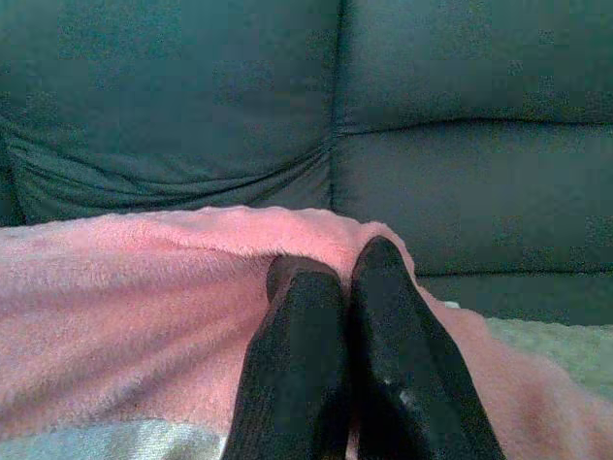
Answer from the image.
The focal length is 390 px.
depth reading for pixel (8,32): 49 centimeters
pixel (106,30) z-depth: 48 centimeters
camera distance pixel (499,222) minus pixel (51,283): 53 centimeters
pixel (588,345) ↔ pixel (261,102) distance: 50 centimeters
